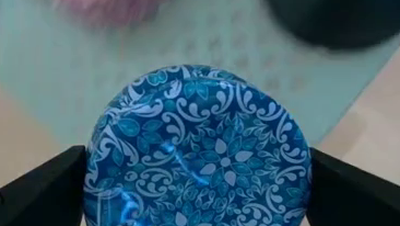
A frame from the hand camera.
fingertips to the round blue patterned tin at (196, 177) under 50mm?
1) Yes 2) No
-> 1
